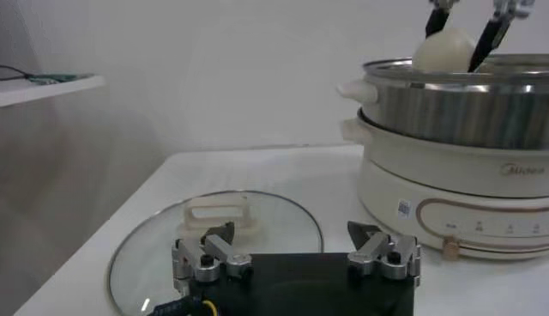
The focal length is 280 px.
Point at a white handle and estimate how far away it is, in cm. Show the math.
Location: (357, 90)
Edges: (337, 91), (377, 91)
Span in pixels = 377 − 337 = 40 px
Real span ≈ 5.2 cm
Distance from the camera = focal length × real span ÷ span in pixels = 280 × 5.2 ÷ 40 = 36.4 cm
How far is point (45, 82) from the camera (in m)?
0.46
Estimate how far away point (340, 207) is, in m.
0.47
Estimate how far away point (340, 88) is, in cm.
38.8
